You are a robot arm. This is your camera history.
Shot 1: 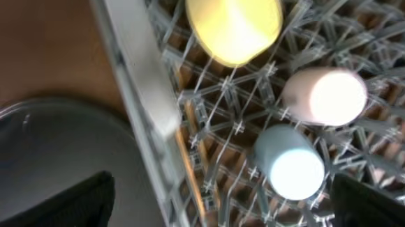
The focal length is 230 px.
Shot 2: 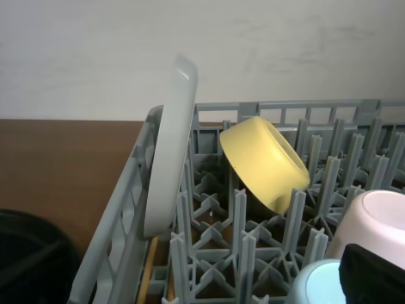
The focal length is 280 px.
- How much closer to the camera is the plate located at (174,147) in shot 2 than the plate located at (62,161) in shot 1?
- 14.7 centimeters
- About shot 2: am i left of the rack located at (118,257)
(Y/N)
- N
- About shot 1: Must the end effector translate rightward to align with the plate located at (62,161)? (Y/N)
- N
